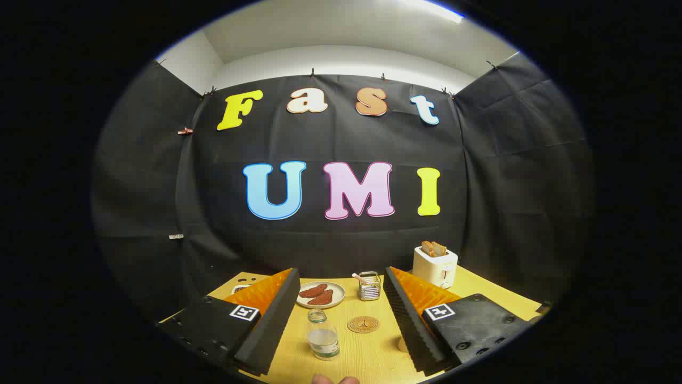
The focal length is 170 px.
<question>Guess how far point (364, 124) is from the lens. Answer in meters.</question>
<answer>0.871 m.</answer>
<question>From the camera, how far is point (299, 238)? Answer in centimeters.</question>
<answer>76.7 cm.</answer>
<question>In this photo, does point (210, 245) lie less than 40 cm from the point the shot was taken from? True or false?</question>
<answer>False.</answer>
